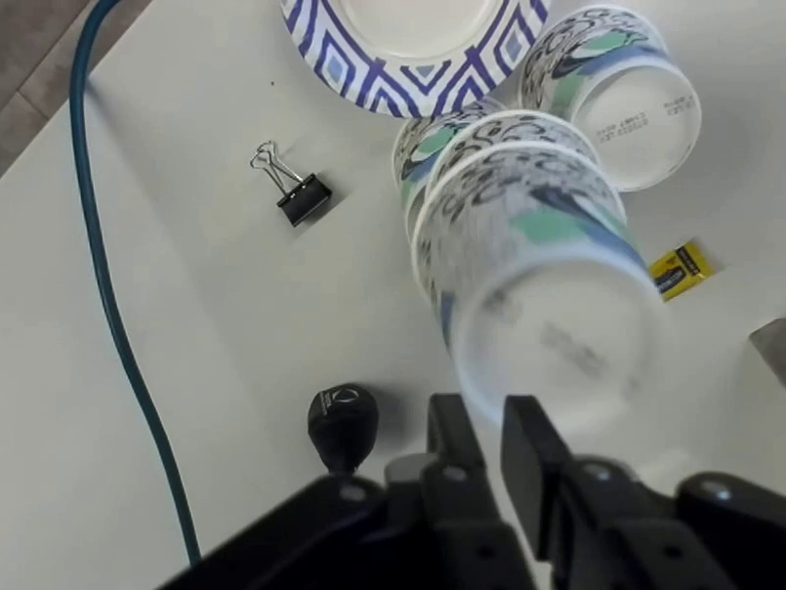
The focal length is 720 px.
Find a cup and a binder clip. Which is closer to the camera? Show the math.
Cup: pixel (601, 76), depth ≈ 33.1 cm
Binder clip: pixel (307, 196), depth ≈ 48.1 cm
Depths: 33.1 < 48.1
Answer: cup
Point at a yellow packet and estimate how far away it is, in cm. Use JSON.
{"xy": [680, 270], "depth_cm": 48.5}
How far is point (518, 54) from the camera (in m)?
0.399
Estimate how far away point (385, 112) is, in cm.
42.3
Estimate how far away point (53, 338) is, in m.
0.575
